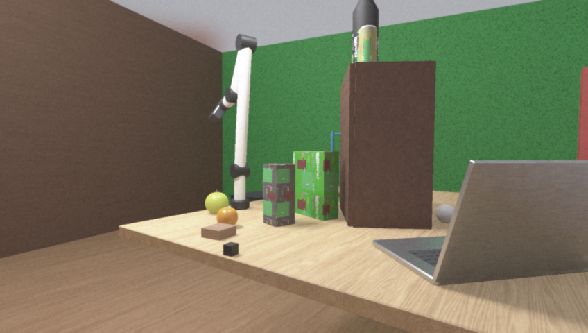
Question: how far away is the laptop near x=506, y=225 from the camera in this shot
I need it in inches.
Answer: 18.4 inches.

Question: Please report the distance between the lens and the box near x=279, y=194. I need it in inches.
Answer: 34.3 inches.

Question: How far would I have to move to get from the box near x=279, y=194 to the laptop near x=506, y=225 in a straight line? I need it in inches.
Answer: 21.4 inches.

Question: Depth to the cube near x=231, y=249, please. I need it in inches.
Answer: 24.4 inches.

